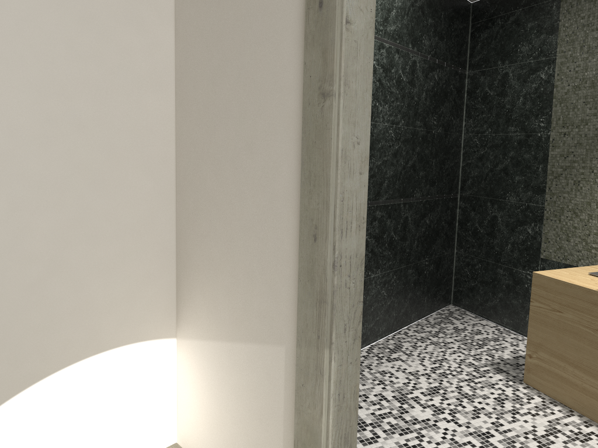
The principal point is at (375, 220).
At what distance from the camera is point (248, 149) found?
1.86 m

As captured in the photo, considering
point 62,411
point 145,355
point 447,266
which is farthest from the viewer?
point 447,266

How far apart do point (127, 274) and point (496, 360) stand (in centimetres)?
253

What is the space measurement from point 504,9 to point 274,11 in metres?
3.08

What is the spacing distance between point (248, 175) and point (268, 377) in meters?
0.74

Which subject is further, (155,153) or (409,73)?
(409,73)

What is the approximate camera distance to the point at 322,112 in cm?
154

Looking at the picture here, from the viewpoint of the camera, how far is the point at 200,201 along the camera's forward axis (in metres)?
2.14

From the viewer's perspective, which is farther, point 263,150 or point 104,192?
point 104,192

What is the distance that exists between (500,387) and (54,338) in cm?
245

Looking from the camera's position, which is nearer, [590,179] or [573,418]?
[573,418]

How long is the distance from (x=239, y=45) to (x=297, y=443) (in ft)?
4.67

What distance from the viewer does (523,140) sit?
4.08 meters

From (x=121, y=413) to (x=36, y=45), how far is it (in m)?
1.50

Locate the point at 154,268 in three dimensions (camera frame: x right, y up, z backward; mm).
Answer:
(-973, -213, -2246)

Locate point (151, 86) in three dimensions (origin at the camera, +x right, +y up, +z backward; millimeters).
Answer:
(-939, 563, -2140)

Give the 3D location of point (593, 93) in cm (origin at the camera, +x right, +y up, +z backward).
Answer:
(150, 88, -351)

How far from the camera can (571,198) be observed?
3693mm

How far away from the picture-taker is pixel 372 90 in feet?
11.4

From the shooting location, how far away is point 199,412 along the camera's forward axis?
2.27m

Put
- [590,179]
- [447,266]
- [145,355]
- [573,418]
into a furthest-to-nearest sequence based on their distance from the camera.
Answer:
[447,266] > [590,179] > [573,418] > [145,355]

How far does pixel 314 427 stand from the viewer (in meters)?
1.67

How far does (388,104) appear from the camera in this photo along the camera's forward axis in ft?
12.0
